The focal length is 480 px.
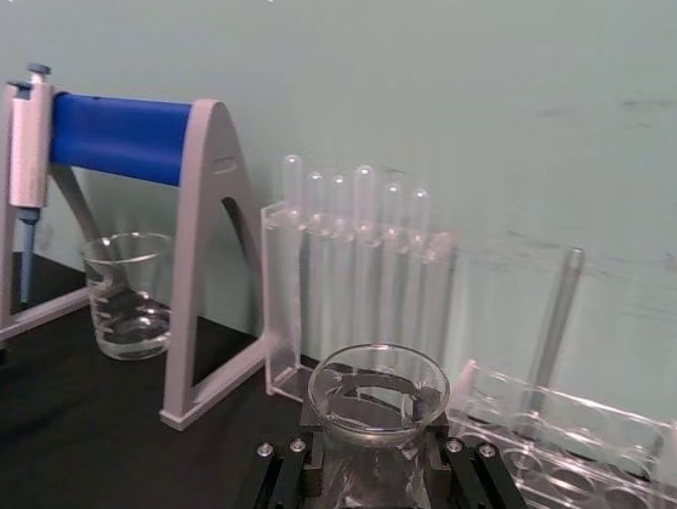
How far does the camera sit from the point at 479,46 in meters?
0.342

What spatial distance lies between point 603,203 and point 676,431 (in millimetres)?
168

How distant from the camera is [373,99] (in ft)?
1.309

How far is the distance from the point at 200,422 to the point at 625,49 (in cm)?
43.3

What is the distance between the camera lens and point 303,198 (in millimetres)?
403

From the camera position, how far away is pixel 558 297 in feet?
1.205

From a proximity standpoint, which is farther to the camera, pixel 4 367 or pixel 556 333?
pixel 4 367

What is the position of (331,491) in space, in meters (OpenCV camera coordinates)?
(-0.002, 0.069, 0.139)

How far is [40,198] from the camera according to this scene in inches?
18.65

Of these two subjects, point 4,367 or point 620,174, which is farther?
point 4,367

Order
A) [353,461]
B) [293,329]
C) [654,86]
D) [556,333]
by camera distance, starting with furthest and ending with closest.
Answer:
1. [293,329]
2. [556,333]
3. [654,86]
4. [353,461]

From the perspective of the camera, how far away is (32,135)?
461 mm

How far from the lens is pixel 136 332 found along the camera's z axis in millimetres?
508

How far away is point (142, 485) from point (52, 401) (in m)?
0.150

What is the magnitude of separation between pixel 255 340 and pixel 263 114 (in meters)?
0.256

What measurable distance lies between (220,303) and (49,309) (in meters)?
0.211

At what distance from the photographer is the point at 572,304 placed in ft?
1.195

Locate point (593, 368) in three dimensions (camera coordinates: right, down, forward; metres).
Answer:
(0.202, 0.091, 0.371)

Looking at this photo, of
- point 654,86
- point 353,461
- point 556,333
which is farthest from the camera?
point 556,333

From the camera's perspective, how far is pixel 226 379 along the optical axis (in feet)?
1.522

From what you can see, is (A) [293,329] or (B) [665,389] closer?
(B) [665,389]

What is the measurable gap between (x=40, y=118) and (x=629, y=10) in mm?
495

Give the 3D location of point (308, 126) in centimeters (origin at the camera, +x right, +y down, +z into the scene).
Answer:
(-2.7, -11.7, 44.2)
